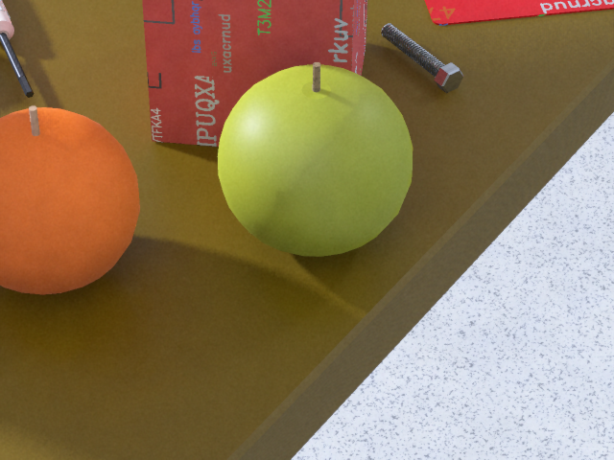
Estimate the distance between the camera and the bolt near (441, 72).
25.6 inches
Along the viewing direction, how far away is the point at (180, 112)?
24.5 inches
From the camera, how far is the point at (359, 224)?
22.1 inches
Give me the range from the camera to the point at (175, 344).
22.1 inches
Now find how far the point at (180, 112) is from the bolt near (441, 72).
4.0 inches
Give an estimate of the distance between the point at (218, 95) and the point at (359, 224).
3.3 inches
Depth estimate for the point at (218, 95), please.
24.2 inches
